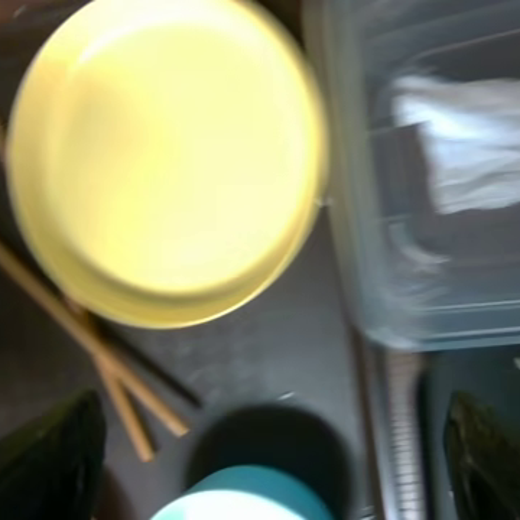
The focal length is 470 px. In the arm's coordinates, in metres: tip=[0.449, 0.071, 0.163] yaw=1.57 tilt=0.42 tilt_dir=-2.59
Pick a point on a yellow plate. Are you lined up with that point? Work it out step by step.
Yellow plate: at (165, 146)
Spot straight below the gripper: (340, 300)
Gap right in the image ≈ -0.101 m
Gap up in the image ≈ 0.086 m
Image right, in the arm's axes = (cos(yaw), sin(yaw)) = (cos(1.57), sin(1.57)) = (0.001, 1.000)
Image up, in the arm's axes = (-sin(yaw), cos(yaw)) = (-1.000, 0.001)
Move = gap right × image right + gap up × image up = -0.101 × (0.001, 1.000) + 0.086 × (-1.000, 0.001) = (-0.086, -0.101) m
Target = tip + move = (0.449, 0.071) + (-0.086, -0.101) = (0.363, -0.030) m
Length of the move = √((-0.086)² + (-0.101)²) = 0.133 m
Lined up (within 0.02 m)? 0.133 ≥ 0.02, so no
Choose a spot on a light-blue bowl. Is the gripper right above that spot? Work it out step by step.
Light-blue bowl: at (246, 491)
Spot straight below the gripper: (340, 300)
Gap right in the image ≈ -0.042 m
Gap up in the image ≈ -0.093 m
Image right, in the arm's axes = (cos(yaw), sin(yaw)) = (cos(1.57), sin(1.57)) = (0.001, 1.000)
Image up, in the arm's axes = (-sin(yaw), cos(yaw)) = (-1.000, 0.001)
Move = gap right × image right + gap up × image up = -0.042 × (0.001, 1.000) + (-0.093) × (-1.000, 0.001) = (0.093, -0.042) m
Target = tip + move = (0.449, 0.071) + (0.093, -0.042) = (0.542, 0.029) m
Length of the move = √(0.093² + (-0.042)²) = 0.102 m
Lined up (within 0.02 m)? 0.102 ≥ 0.02, so no
